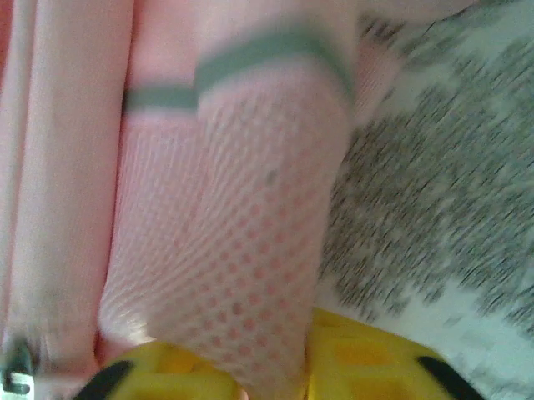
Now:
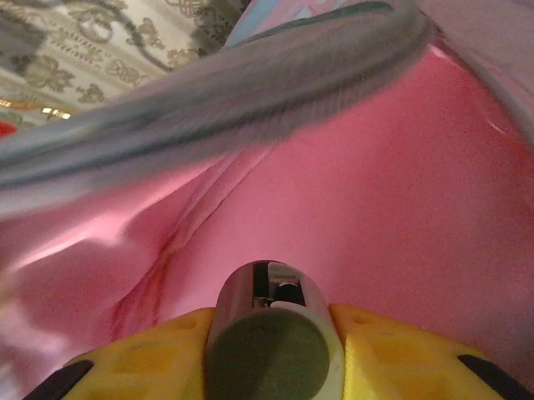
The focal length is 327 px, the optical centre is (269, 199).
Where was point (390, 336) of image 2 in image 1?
on the gripper
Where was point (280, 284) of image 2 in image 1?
on the gripper
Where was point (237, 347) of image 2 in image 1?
moved
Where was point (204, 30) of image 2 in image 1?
out of view
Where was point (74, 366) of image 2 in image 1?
on the gripper
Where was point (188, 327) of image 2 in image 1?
on the gripper
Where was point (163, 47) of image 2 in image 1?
out of view
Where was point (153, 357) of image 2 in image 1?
on the gripper
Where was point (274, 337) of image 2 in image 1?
moved
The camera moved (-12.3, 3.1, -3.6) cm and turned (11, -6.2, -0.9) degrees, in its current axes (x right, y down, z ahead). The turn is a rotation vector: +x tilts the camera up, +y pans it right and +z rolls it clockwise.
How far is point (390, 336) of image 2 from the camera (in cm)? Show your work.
In image 1: it moves with the camera, so can't triangulate
Depth: about 7.2 cm
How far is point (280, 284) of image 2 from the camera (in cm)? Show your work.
In image 1: it moves with the camera, so can't triangulate
Depth: about 8.5 cm
